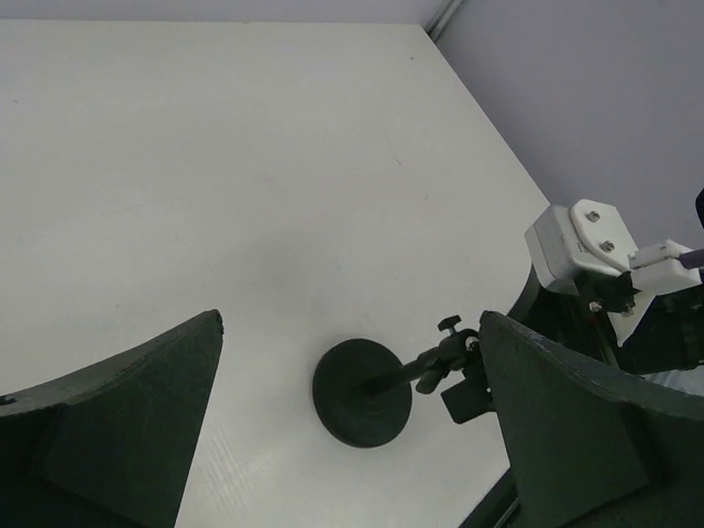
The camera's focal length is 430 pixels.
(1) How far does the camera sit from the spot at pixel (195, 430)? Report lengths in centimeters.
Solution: 12.5cm
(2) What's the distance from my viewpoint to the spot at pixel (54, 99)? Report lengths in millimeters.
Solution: 438mm
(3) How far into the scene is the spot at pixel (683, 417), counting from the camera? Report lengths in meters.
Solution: 0.058m
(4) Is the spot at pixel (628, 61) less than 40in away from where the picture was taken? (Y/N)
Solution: Y
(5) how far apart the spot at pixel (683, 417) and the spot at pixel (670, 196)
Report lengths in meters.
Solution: 0.797m
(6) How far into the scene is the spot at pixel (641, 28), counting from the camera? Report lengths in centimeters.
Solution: 65.2cm
